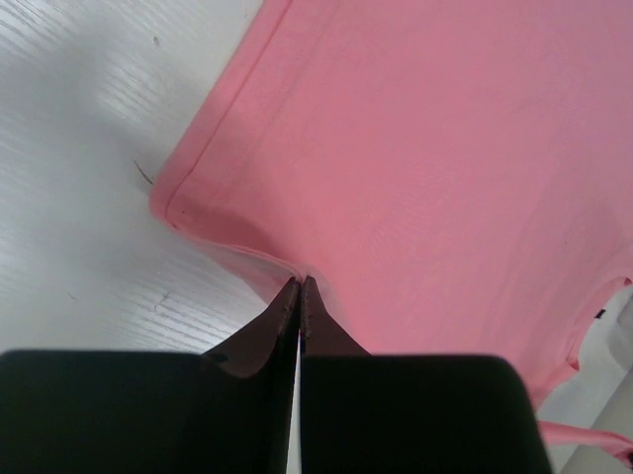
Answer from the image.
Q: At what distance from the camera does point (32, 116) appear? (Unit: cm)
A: About 15.2 cm.
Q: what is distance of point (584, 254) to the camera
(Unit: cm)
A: About 45.2 cm.
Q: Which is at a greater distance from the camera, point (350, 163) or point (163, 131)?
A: Point (350, 163).
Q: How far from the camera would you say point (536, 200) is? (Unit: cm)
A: About 35.8 cm.
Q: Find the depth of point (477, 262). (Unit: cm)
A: About 34.3 cm.
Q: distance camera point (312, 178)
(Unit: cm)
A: About 22.6 cm.
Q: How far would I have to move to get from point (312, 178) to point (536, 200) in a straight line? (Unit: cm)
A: About 24.5 cm.
